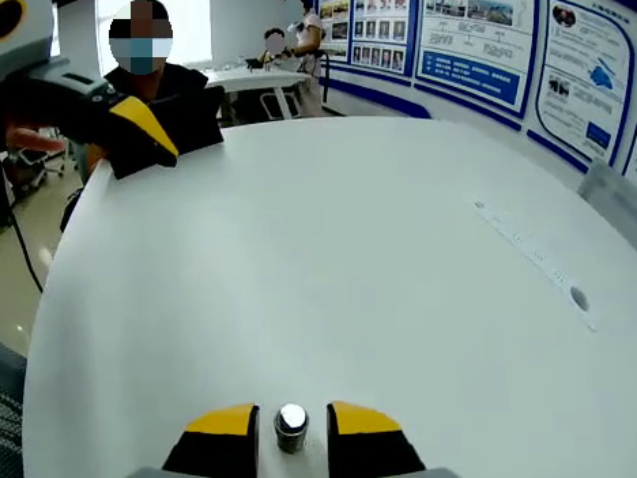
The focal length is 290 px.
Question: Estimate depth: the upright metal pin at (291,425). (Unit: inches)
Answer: Its depth is about 4.0 inches.

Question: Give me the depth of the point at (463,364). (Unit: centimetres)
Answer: Depth: 18.8 centimetres.

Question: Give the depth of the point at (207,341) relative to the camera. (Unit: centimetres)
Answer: Approximately 19.2 centimetres.

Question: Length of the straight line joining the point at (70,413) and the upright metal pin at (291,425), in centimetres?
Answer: Roughly 17.6 centimetres.

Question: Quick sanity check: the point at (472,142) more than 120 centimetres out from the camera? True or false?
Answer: false

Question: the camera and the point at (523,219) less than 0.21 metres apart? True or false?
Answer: false

